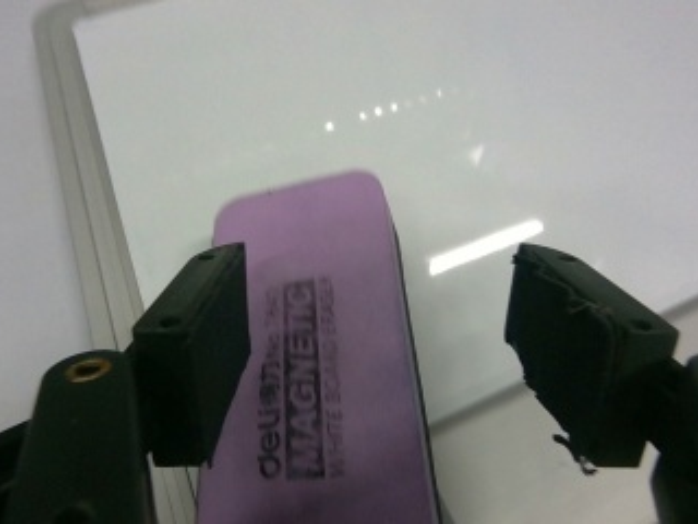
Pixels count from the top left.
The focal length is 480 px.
depth at the white whiteboard located at <531, 112>: 19.9 centimeters
the spot at pixel <635, 132> distance from viewpoint: 19.4 centimeters
camera-to-spot at pixel <496, 236> distance: 17.0 centimeters
the white whiteboard located at <531, 112> → the spot at pixel <284, 86> length: 10.5 centimeters
sensor-to-spot at pixel <83, 197> distance: 17.7 centimeters
